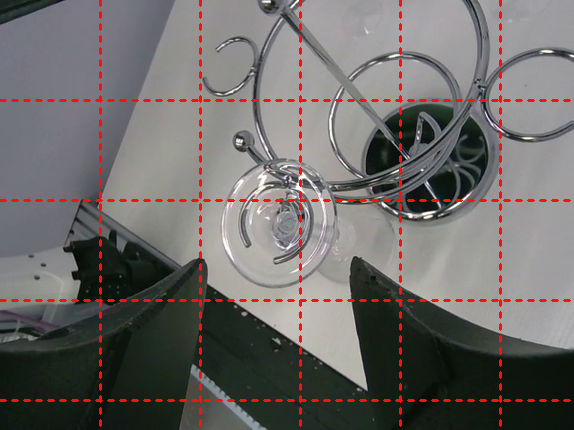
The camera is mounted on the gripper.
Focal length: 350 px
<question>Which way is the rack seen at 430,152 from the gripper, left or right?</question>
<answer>right</answer>
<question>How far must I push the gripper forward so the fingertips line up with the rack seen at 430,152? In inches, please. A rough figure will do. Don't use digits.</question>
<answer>two inches</answer>
